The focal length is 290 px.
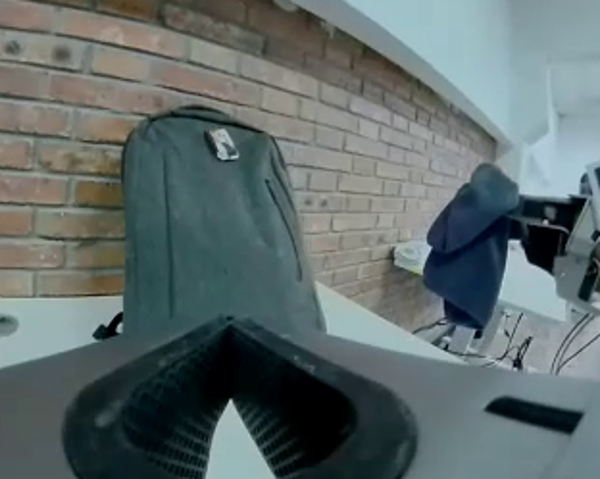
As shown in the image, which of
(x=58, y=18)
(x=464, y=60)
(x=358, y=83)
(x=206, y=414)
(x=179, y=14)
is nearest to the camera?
(x=206, y=414)

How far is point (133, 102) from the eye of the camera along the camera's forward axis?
16.14 inches

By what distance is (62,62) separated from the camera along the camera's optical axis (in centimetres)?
30.5

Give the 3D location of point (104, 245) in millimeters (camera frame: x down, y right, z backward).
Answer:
(24, -351, -455)

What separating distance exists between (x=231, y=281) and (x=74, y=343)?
265 mm

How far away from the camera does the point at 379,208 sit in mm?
1020

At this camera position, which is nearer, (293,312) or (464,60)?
(293,312)

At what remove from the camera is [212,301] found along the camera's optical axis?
326 millimetres

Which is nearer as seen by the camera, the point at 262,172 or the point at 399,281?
the point at 262,172

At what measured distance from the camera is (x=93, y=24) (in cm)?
31.2

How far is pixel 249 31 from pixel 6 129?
0.52 m

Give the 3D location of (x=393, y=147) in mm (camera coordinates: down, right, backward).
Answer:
(-309, 334, -988)

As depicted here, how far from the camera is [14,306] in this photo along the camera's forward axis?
34.5 cm

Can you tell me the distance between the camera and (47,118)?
32.0 cm

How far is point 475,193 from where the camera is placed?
34.6 cm

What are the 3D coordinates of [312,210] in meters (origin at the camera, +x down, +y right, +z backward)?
(-0.077, 0.035, -0.794)

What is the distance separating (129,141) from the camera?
0.36 meters

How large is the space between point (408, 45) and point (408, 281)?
99.0cm

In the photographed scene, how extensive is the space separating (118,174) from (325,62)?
0.59 m

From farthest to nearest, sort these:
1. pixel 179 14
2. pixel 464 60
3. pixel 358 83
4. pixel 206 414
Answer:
pixel 464 60, pixel 358 83, pixel 179 14, pixel 206 414

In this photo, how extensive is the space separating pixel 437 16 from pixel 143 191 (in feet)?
3.48

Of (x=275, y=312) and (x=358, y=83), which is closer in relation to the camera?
(x=275, y=312)

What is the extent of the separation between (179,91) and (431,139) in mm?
1080
